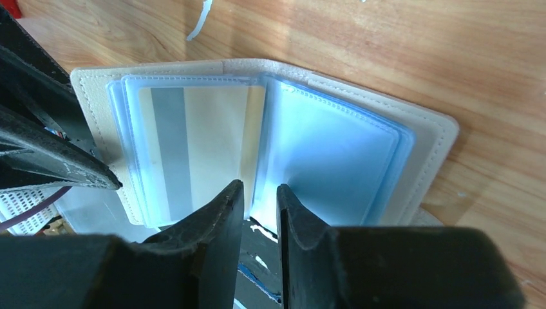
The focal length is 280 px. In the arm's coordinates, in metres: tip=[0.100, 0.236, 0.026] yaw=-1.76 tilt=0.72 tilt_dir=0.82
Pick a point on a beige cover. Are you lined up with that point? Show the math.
Beige cover: pixel (434, 127)
Going straight down, the gripper lands at: (267, 180)
Error right in the picture: about 0.071 m
Error up in the picture: about 0.050 m
Picture right, in the arm's axes = (cos(yaw), sin(yaw)) = (cos(-1.76), sin(-1.76)) = (-0.188, -0.982)
Picture up, in the arm's axes = (-sin(yaw), cos(yaw)) = (0.982, -0.188)
Move = error right * picture right + error up * picture up = 0.071 * (-0.188, -0.982) + 0.050 * (0.982, -0.188) = (0.036, -0.079) m
Goal = tip + move = (0.100, 0.236) + (0.036, -0.079) = (0.136, 0.157) m
Distance to move = sqrt(0.036^2 + (-0.079)^2) = 0.087 m
Lined up (within 0.02 m)? 0.087 >= 0.02, so no
